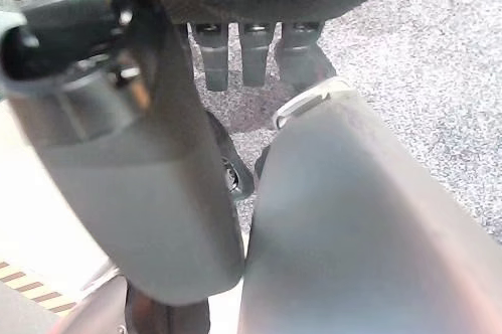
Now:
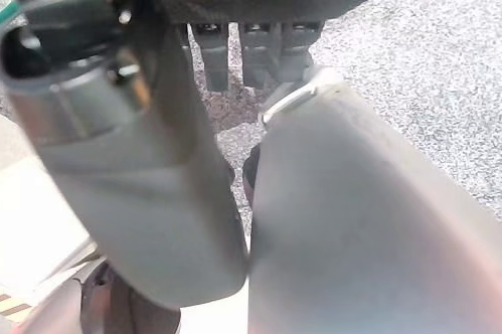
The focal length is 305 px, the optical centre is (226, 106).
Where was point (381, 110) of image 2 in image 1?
[406, 127]
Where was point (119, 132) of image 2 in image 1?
moved
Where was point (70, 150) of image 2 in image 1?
on the gripper
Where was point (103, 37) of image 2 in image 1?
on the gripper
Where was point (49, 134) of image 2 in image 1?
on the gripper
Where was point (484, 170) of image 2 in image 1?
out of view
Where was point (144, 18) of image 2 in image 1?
on the gripper
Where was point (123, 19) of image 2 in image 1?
on the gripper
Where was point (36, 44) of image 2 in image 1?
on the gripper
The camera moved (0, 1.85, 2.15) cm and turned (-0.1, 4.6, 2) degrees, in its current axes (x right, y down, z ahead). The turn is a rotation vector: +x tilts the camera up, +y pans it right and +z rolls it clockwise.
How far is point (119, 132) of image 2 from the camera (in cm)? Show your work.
Match in image 1: it moved, so can't triangulate
Estimated depth ≈ 6.1 cm
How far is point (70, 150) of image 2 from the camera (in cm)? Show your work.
Match in image 1: it moves with the camera, so can't triangulate
Estimated depth ≈ 6.2 cm
